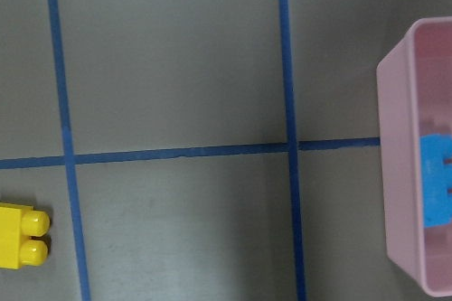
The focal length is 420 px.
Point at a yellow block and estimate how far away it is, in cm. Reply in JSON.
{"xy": [10, 225], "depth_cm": 42.4}
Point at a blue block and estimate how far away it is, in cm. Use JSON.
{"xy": [440, 175], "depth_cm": 43.1}
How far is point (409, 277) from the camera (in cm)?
47.9
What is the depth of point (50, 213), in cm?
45.5
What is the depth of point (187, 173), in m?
0.46
